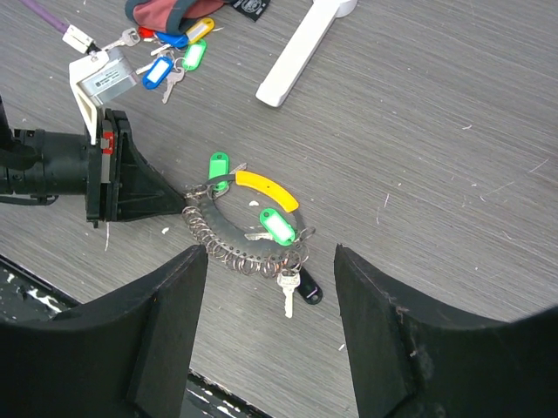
<question>If a sheet slid horizontally across the camera's lens and covered the green tag located at (196, 50) before the bare silver key located at (289, 283), which side did it come in from, left or right?</question>
<answer>left</answer>
<question>Suppose the green tag located at (196, 50) stays put and the bare silver key located at (289, 283) is blown toward it. Would the bare silver key located at (289, 283) drift to the right in the photo?</question>
<answer>no</answer>
